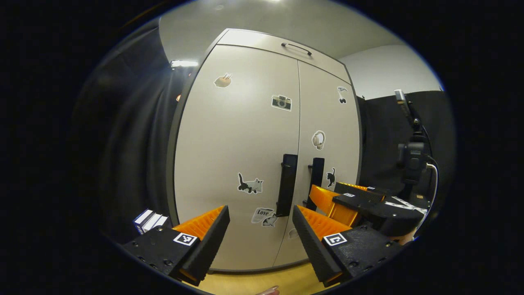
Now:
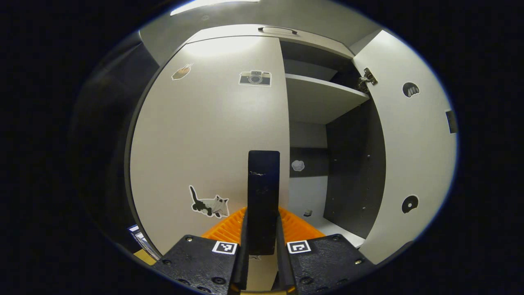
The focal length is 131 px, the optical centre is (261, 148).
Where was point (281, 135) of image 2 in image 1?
[294, 145]
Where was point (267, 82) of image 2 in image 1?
[289, 107]
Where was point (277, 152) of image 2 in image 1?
[297, 155]
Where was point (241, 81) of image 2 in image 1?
[273, 103]
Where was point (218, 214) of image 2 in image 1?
[255, 191]
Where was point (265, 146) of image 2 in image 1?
[286, 150]
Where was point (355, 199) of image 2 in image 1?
hidden
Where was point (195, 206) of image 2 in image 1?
[240, 187]
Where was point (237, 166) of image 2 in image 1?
[270, 161]
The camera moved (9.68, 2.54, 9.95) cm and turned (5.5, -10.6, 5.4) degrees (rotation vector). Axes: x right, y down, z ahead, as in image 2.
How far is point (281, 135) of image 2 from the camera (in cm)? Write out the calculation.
In image 1: (294, 145)
Lens distortion: small
Corrected for the turn = (294, 145) rotated by (-5.5, 10.6, -5.4) degrees = (322, 153)
Shift in x = 322 - 281 = 41 px
Pixels from centre = 322 - 261 = 61 px
Depth = (focal length * move right - pixels from centre * move ahead) / shift = (131 * 9.68 - 61 * 9.95) / 41 = (1268.08 - 606.95) / 41 = 661.13 / 41 = 16.1 cm
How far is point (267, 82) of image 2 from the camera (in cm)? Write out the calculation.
In image 1: (289, 107)
Lens distortion: too large to triangulate
Depth ~ 17.2 cm
